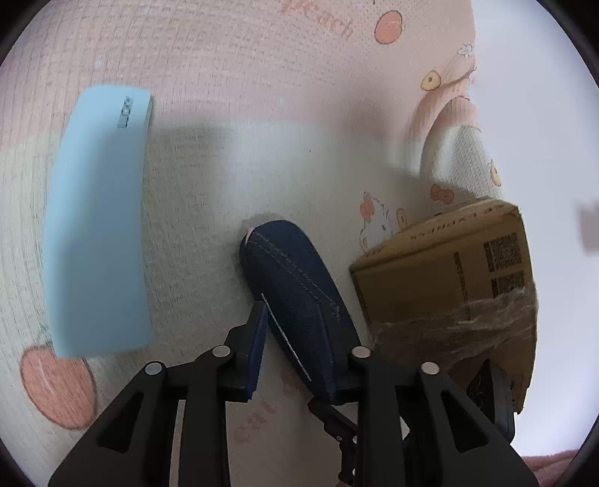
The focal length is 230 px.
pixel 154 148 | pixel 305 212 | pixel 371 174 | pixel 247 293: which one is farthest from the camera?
pixel 371 174

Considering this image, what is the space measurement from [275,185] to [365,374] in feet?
0.53

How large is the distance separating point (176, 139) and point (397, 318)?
243 millimetres

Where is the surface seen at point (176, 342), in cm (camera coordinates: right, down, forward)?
(-7.2, 5.5, 11.7)

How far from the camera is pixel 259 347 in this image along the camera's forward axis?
85 millimetres

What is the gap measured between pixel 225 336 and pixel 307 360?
57mm

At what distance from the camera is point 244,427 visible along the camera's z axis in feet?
0.41

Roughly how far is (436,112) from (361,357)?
1.377 feet

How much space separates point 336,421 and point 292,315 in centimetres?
8.7

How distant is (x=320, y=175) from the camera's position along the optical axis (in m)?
0.23

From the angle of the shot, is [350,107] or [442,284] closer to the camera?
[442,284]

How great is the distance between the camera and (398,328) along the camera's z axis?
207 mm

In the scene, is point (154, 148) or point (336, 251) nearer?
point (154, 148)

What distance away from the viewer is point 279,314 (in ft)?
0.47

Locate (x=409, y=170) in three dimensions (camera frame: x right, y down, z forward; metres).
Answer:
(0.204, -0.146, 0.363)

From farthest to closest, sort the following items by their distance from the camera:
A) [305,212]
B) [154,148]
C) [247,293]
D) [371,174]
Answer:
[371,174], [305,212], [247,293], [154,148]

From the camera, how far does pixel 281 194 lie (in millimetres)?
195

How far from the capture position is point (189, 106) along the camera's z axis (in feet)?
0.39

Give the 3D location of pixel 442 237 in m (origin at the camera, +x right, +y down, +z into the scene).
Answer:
(0.118, -0.011, 0.160)

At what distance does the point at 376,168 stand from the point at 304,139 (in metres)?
0.15

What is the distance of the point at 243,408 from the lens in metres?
0.13

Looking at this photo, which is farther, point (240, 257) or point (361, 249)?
point (361, 249)

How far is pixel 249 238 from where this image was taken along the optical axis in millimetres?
144
